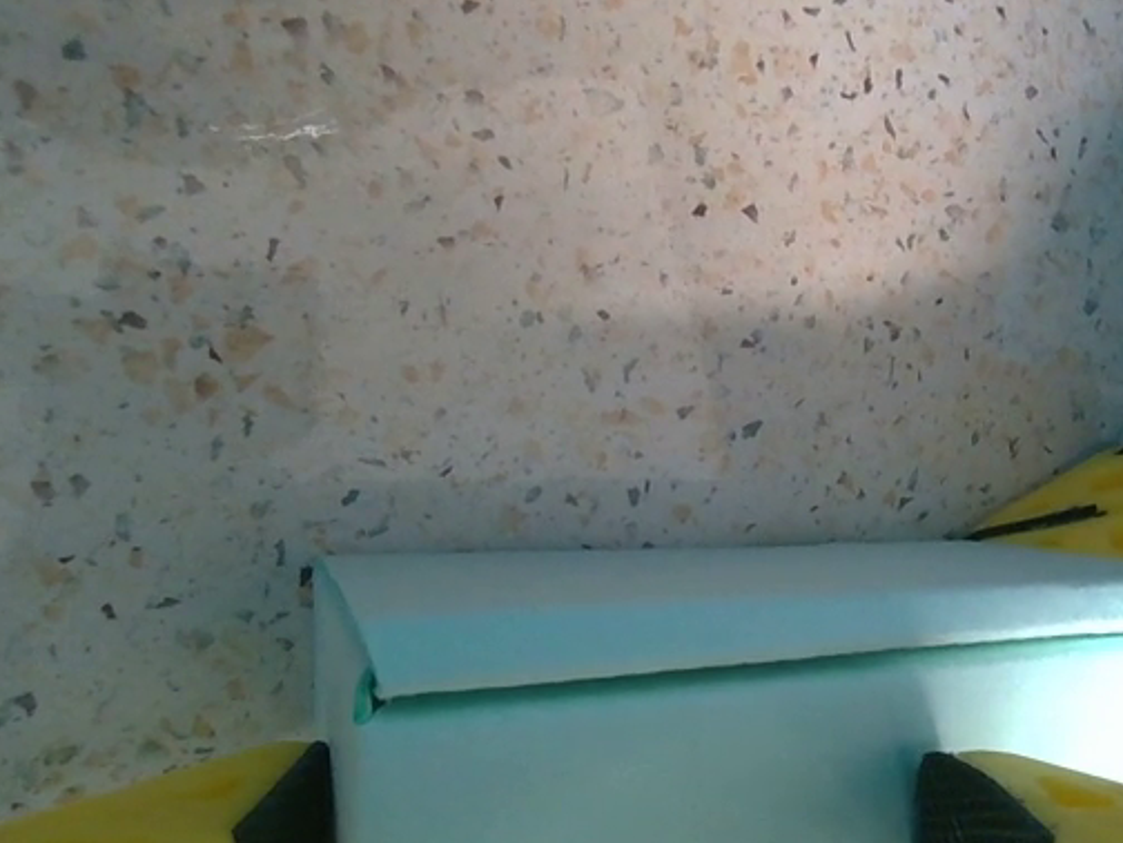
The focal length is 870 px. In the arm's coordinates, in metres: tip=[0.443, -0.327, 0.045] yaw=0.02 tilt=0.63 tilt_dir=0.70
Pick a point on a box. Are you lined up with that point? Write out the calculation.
Box: pixel (625, 768)
Going straight down, the gripper lands at: (644, 790)
Error right in the picture ≈ -0.008 m
Error up in the picture ≈ 0.008 m
Picture right, in the arm's axes = (cos(yaw), sin(yaw)) = (cos(0.02), sin(0.02)) = (1.000, 0.020)
Picture up, in the arm's axes = (-sin(yaw), cos(yaw)) = (-0.020, 1.000)
Move = error right * picture right + error up * picture up = -0.008 * (1.000, 0.020) + 0.008 * (-0.020, 1.000) = (-0.008, 0.008) m
Goal = tip + move = (0.443, -0.327) + (-0.008, 0.008) = (0.435, -0.319) m
Length of the move = sqrt((-0.008)^2 + 0.008^2) = 0.011 m
Lined up (within 0.02 m)? 0.011 < 0.02, so yes
